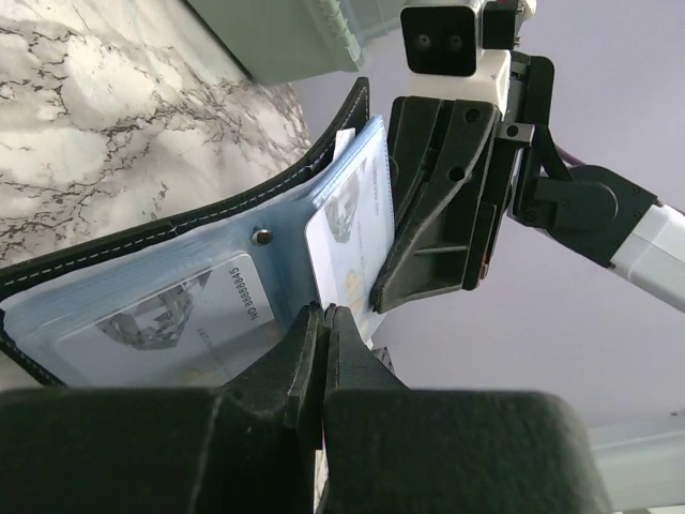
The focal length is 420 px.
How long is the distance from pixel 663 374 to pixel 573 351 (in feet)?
0.416

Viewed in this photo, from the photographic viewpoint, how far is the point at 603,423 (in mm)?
646

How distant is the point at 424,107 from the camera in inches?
8.86

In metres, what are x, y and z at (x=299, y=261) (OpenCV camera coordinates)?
(-0.014, 0.000, 0.126)

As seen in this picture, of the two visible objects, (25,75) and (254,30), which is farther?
(254,30)

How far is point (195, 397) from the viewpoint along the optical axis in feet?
0.109

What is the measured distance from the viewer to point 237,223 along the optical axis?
11.6cm

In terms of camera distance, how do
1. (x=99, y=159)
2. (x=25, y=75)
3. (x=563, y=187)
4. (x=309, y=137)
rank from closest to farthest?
(x=25, y=75)
(x=99, y=159)
(x=563, y=187)
(x=309, y=137)

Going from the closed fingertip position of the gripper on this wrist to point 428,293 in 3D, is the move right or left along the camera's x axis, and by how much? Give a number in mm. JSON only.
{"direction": "right", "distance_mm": 49}

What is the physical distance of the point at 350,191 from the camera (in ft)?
0.459

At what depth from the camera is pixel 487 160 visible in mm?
218

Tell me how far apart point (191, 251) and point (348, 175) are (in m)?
0.055

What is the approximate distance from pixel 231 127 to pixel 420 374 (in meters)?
0.498

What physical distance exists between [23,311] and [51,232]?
0.318 ft

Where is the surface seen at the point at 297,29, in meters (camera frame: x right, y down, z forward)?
(-0.042, -0.199, 0.356)

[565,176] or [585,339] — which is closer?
[565,176]

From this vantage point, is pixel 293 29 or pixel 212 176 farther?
pixel 293 29

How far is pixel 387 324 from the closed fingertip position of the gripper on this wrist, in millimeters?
544

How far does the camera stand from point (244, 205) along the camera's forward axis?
11.8cm

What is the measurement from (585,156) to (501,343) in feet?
0.964

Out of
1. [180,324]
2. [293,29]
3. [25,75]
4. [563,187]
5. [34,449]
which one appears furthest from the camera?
[293,29]

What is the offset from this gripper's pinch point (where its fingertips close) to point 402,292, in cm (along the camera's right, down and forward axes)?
(3.3, -0.5, 4.8)

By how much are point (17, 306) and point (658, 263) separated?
350 mm

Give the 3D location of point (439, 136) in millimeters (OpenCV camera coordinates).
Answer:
(50, -67, 224)

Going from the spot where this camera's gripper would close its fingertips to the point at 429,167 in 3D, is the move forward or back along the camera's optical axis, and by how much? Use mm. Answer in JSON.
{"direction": "forward", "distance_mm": 69}

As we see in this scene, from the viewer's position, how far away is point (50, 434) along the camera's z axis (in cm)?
3.1

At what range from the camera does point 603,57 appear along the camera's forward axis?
1.738 ft
